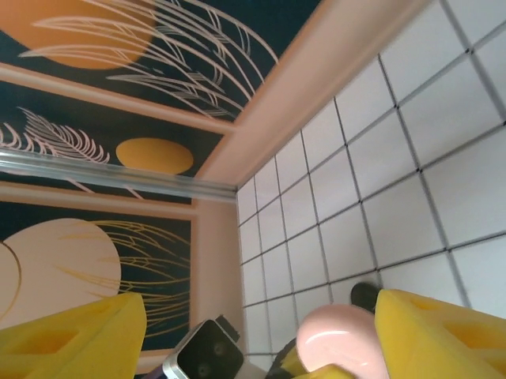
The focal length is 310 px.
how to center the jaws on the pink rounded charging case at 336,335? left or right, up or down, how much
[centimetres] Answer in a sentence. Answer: The end effector points straight at the pink rounded charging case at 336,335 after shifting 3.9 cm right and 5.8 cm down.
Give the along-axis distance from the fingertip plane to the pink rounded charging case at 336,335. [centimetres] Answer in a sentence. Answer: In the pointing direction, the distance still to close between the jaws and the pink rounded charging case at 336,335 is 3.7 cm.
